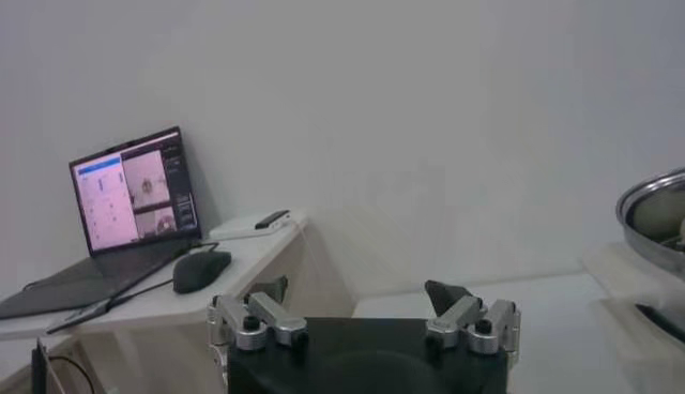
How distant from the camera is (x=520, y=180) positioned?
23.92 inches

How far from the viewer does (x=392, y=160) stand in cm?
65.9

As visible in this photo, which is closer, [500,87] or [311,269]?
[500,87]

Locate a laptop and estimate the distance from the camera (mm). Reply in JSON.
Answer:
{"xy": [134, 197], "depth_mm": 804}

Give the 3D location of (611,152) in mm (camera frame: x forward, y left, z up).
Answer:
(561, -430, 74)

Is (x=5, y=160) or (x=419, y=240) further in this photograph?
(x=5, y=160)

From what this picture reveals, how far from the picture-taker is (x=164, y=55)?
2.403 ft

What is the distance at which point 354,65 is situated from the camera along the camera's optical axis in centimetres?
63.5

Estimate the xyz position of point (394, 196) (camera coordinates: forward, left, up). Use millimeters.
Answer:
(675, -96, 4)

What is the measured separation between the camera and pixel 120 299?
532mm

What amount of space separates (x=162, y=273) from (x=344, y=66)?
487 mm

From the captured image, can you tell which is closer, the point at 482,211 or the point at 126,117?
the point at 482,211

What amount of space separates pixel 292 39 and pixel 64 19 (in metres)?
0.546

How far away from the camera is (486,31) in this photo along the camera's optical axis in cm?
56.5

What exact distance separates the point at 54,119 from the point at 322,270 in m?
0.754

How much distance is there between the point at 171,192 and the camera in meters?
0.771

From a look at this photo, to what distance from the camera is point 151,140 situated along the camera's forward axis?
769mm

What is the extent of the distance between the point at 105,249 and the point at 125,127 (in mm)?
301
